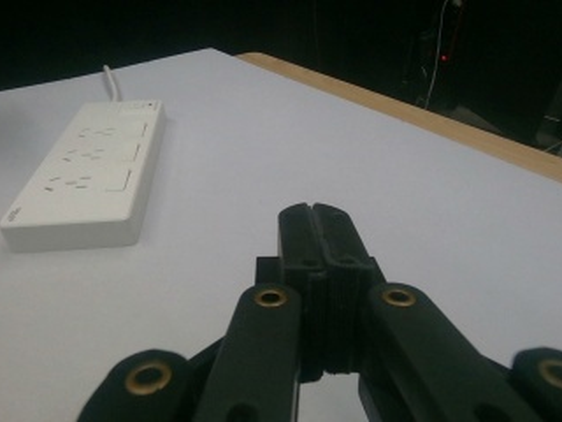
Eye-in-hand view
depth gap point (123, 167) vs point (28, 238): 56 mm
closer one (point (144, 227), point (487, 148)): Point (144, 227)
point (71, 27)-point (476, 384) closer to camera: Point (476, 384)
point (81, 111) z-depth: 397 mm
